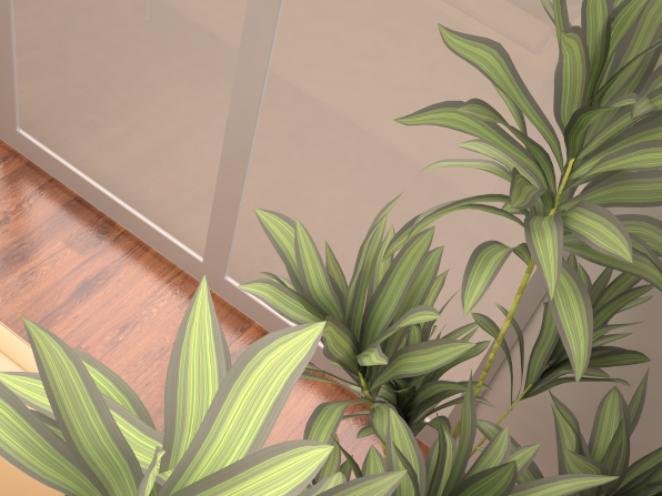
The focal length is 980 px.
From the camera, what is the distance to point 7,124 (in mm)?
3735

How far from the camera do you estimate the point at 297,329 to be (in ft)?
2.94

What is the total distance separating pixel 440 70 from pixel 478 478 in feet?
4.08

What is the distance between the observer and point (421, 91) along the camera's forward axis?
2.54m

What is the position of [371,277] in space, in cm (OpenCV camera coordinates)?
(8, 6, 202)

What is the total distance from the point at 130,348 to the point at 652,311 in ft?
5.61

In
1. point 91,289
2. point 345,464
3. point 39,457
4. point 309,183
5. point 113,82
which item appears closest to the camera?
point 39,457

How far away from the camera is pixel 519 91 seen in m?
1.79

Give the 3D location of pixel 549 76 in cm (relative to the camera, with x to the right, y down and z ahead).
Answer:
(49, -38, 231)

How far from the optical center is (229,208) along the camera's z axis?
3226mm

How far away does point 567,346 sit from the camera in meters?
1.75

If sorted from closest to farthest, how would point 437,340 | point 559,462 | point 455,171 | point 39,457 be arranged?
point 39,457
point 437,340
point 559,462
point 455,171

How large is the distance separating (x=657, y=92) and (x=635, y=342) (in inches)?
40.1

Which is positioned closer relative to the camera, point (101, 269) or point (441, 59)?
point (441, 59)

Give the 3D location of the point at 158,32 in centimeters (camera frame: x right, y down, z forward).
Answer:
(-52, -64, 298)

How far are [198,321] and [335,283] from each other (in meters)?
0.86

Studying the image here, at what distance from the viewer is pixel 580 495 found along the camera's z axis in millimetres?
1797

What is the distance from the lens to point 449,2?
7.74 ft

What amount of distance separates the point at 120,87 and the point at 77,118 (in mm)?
318

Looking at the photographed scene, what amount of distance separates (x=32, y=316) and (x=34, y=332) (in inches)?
99.8

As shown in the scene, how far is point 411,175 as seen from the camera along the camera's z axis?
2708 mm

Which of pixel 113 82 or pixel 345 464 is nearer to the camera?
pixel 345 464
